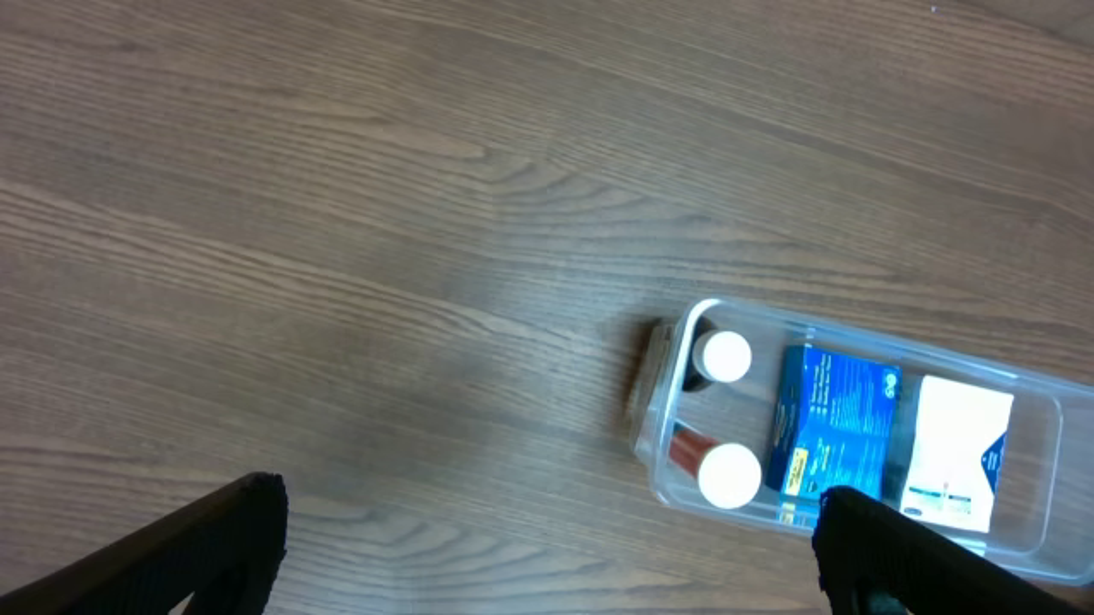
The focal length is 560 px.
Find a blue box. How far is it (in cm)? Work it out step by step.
Position in the image: (838, 386)
Endpoints: (822, 492), (844, 356)
Apparent span = √((844 − 822)² + (492 − 356)²) = 138 px
True span ≈ 10.3 cm
Depth = focal length × true span / apparent span = 560 × 10.3 / 138 = 41.8 cm
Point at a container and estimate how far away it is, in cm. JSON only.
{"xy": [1038, 538], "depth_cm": 46.9}
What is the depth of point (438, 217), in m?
0.417
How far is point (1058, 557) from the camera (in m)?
0.470
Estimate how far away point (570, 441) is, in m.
0.421
